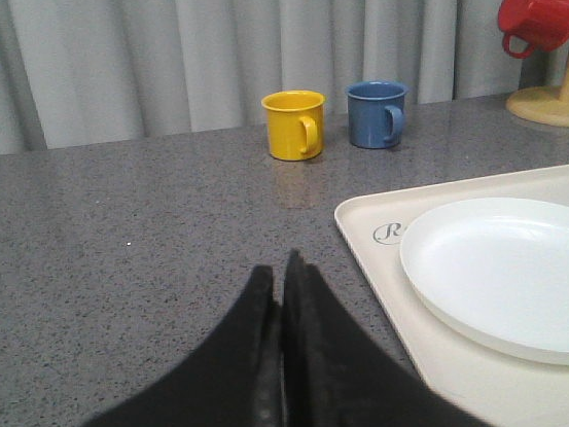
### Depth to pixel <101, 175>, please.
Estimated at 62.3 cm.

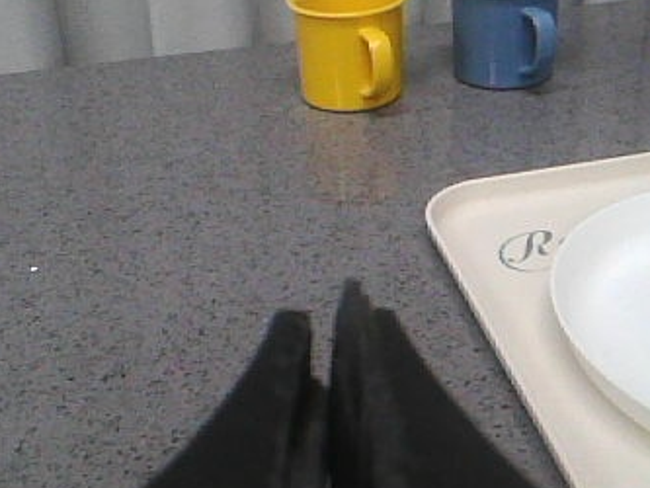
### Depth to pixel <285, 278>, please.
Estimated at 45.3 cm.

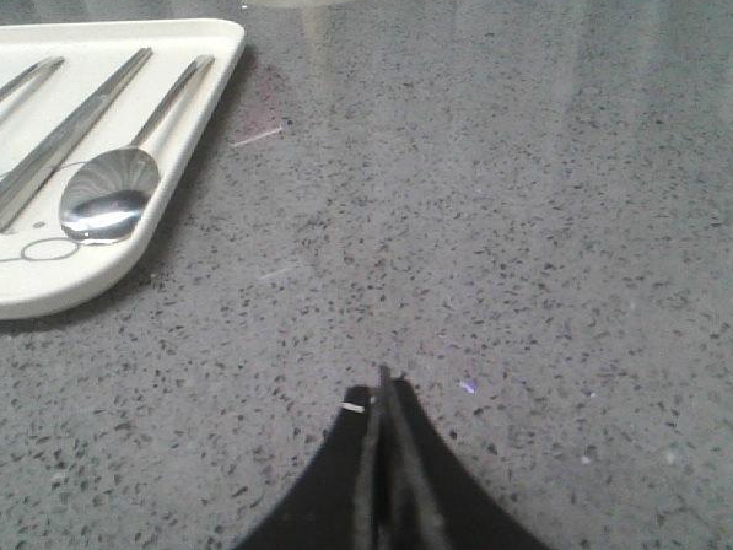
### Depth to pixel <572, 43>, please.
Estimated at 35.8 cm.

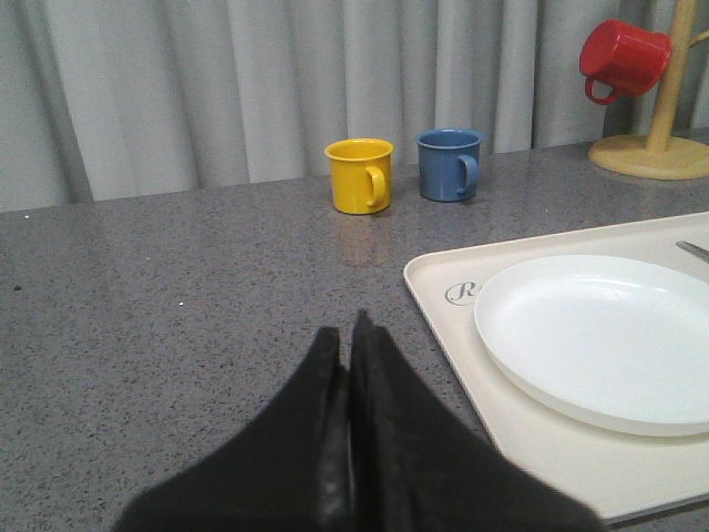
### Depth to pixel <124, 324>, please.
Estimated at 44.8 cm.

